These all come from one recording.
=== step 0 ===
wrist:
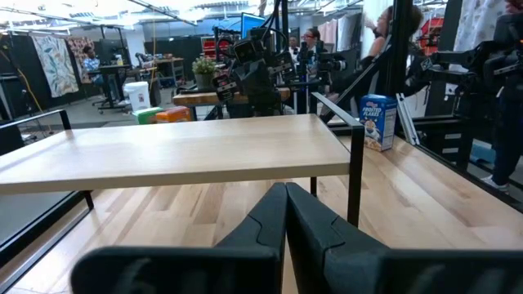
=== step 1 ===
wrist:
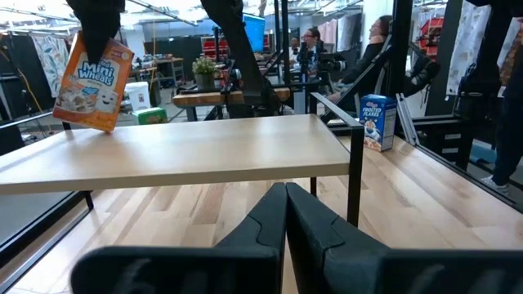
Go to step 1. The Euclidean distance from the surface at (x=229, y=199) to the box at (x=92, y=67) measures 29.7 centimeters.
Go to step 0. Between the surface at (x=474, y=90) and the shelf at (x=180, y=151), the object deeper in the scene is the surface at (x=474, y=90).
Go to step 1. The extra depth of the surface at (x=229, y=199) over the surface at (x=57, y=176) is 23.4 centimeters.
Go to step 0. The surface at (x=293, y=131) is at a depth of 34.4 centimeters.
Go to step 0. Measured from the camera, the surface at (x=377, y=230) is 37.2 centimeters away.
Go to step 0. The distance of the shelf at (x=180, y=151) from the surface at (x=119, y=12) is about 362.7 centimeters.
